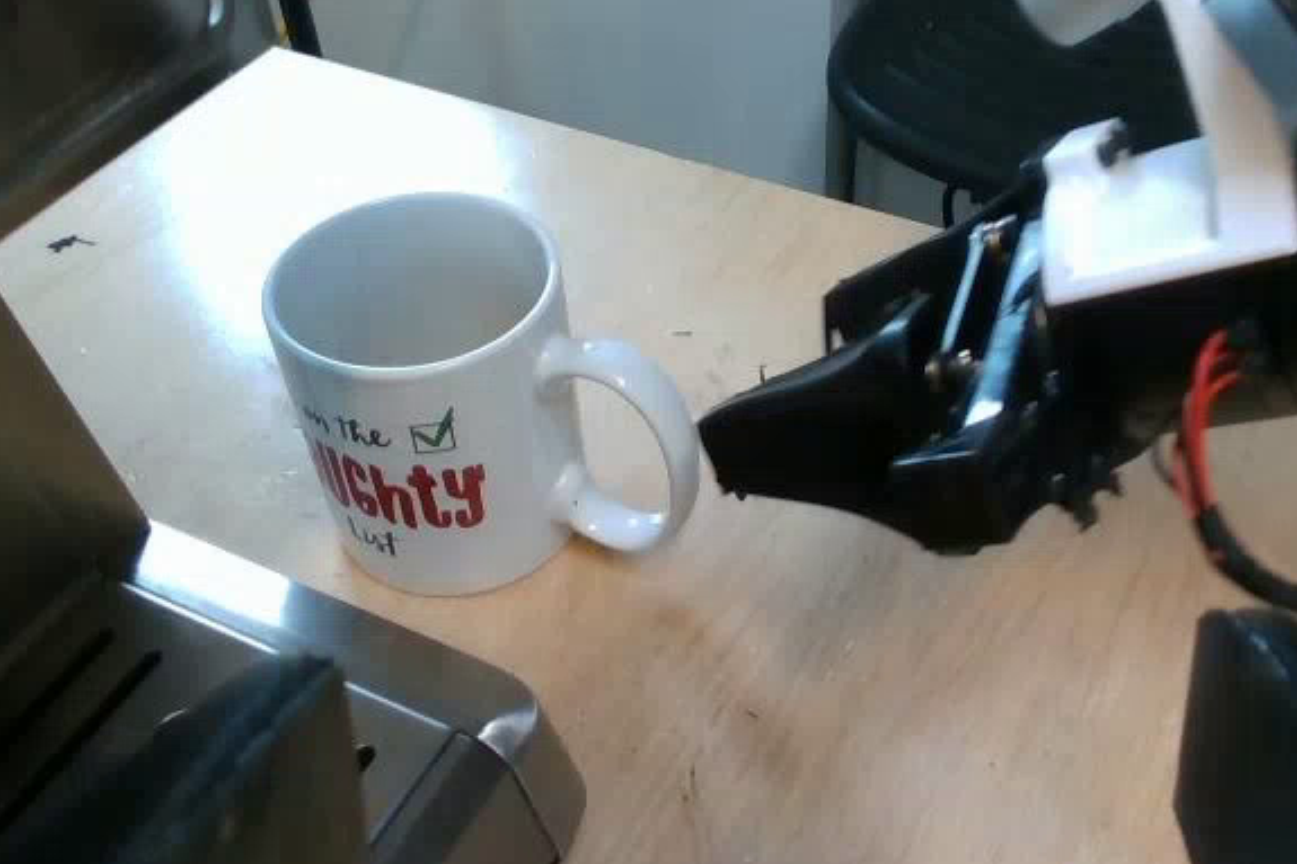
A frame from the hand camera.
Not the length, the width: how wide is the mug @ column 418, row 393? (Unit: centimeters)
9.0
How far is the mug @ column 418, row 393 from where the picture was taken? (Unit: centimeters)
35.1
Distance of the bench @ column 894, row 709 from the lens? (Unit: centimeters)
38.5
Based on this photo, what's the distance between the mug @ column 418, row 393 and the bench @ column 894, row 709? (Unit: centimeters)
15.8
